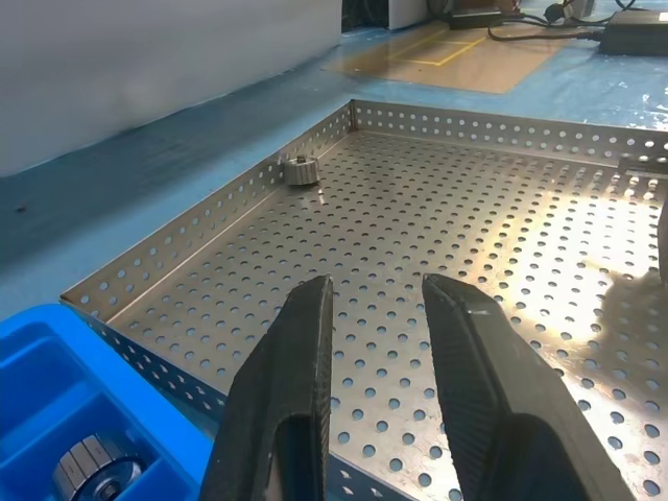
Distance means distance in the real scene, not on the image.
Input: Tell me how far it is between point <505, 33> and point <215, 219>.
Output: approximately 77.2 cm
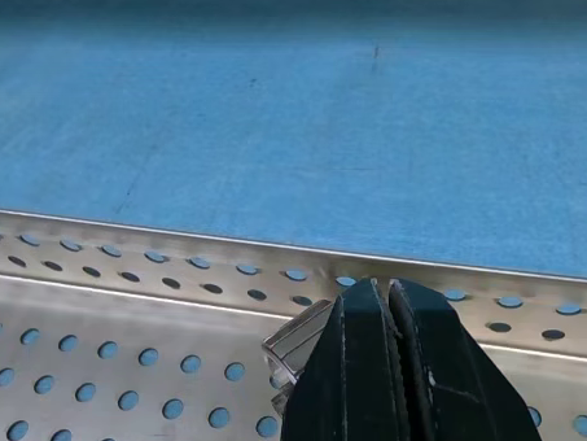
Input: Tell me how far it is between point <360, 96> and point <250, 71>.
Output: approximately 5.2 cm
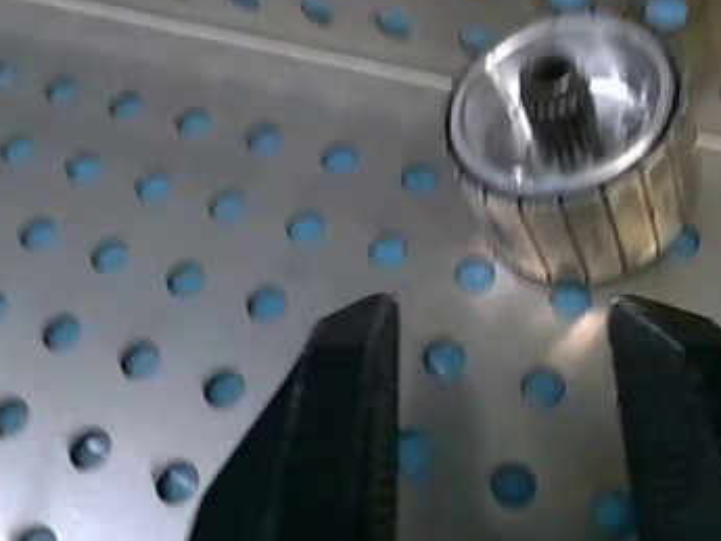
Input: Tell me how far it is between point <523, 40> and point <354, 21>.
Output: approximately 4.0 cm
